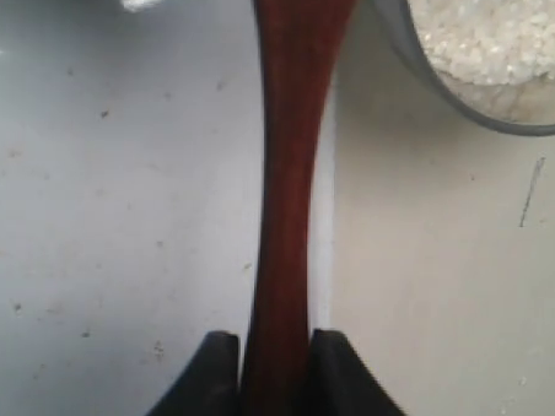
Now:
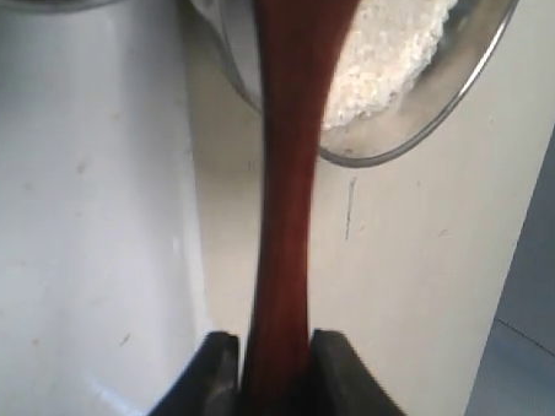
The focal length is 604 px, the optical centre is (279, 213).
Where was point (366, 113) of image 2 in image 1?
[548, 75]
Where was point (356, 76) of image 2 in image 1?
[541, 27]
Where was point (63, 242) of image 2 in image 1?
[194, 156]
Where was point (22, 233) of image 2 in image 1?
[156, 139]
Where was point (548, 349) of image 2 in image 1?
out of view
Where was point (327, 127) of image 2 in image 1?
[487, 82]
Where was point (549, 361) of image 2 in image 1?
out of view
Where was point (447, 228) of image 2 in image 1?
out of view
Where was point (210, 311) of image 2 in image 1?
[340, 263]
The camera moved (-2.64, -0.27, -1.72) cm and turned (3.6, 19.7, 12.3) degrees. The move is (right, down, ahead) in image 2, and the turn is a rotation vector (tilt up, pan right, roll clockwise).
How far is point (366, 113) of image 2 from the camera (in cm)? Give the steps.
Match in image 1: (548, 75)
Lens distortion: small
Corrected for the turn = (548, 75) rotated by (-3.6, -19.7, -12.3) degrees = (296, 95)
Shift in x = 296 - 366 = -70 px
Pixels from centre = 296 - 279 = 17 px
Depth = (focal length × move right - pixels from centre × move ahead) / shift = (604 × (-2.64) - 17 × (-1.72)) / (-70) = (-1594.56 - (-29.24)) / (-70) = -1565.32 / (-70) = 22.4 cm
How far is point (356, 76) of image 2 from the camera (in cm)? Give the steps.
Match in image 1: (541, 27)
Lens distortion: small
Corrected for the turn = (541, 27) rotated by (-3.6, -19.7, -12.3) degrees = (281, 54)
Shift in x = 281 - 356 = -75 px
Pixels from centre = 281 - 279 = 2 px
Depth = (focal length × move right - pixels from centre × move ahead) / shift = (604 × (-2.64) - 2 × (-1.72)) / (-75) = (-1594.56 - (-3.44)) / (-75) = -1591.12 / (-75) = 21.2 cm
